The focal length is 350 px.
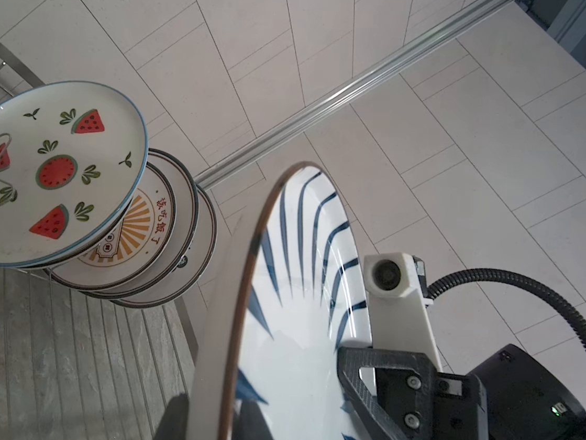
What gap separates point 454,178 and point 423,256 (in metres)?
0.168

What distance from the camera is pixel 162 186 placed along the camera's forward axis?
42.8cm

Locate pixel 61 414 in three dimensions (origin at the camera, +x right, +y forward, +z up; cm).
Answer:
(-23.5, 31.6, -18.6)

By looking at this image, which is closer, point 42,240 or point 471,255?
point 42,240

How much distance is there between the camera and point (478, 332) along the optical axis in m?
0.765

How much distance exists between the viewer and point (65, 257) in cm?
25.8

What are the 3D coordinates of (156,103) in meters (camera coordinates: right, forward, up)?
(-0.252, 0.601, 0.200)

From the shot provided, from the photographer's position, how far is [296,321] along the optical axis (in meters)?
0.152

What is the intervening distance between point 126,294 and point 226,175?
53.9 centimetres

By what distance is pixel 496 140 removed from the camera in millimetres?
851

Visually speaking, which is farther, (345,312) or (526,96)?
(526,96)

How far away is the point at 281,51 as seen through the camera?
67.6 cm

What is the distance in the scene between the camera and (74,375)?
355 millimetres

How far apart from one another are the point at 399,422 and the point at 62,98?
40.2 centimetres

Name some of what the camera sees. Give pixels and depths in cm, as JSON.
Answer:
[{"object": "watermelon plate", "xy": [56, 171], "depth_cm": 29.3}]

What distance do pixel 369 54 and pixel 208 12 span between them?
17.06 inches

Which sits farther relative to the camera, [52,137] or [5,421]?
[52,137]

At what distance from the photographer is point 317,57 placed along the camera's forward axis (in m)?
0.748
